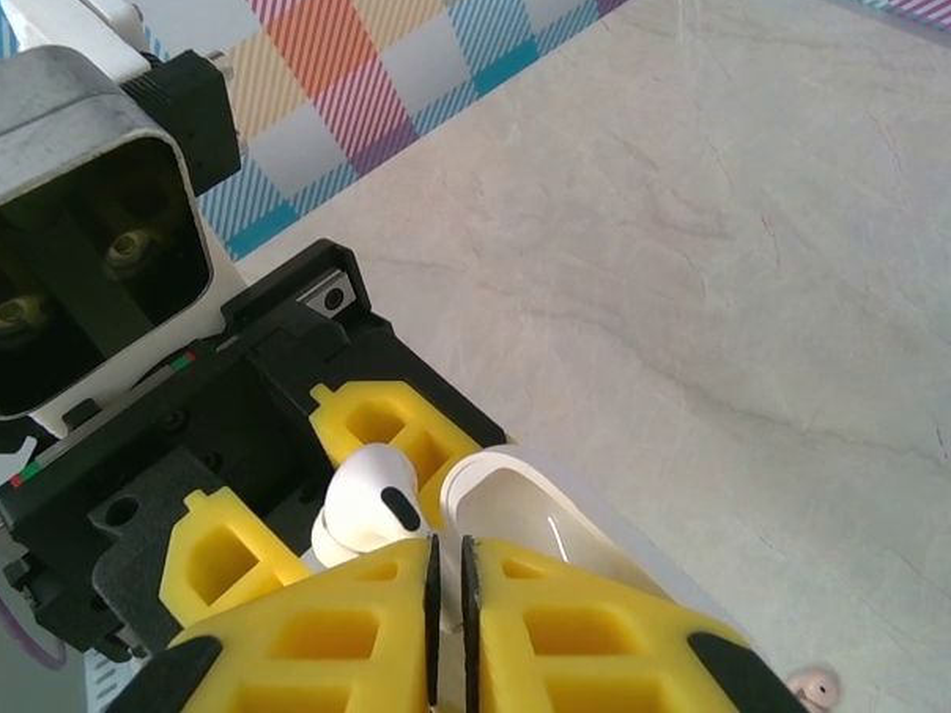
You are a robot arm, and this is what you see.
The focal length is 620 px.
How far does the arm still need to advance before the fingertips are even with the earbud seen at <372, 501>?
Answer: About 0.9 cm
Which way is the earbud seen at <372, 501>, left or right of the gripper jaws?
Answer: Left
